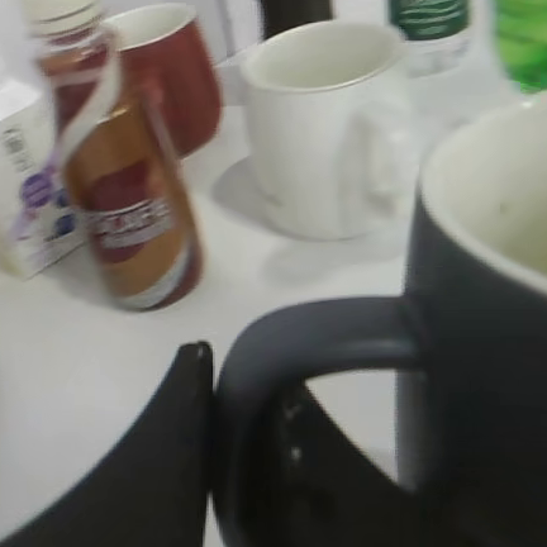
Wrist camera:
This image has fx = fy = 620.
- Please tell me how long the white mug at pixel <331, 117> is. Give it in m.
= 0.117
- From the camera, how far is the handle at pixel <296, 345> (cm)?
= 9.3
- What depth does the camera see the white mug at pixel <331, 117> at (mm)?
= 286
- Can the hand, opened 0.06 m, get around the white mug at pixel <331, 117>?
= No.
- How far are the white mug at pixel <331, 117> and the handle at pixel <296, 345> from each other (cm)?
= 20.8
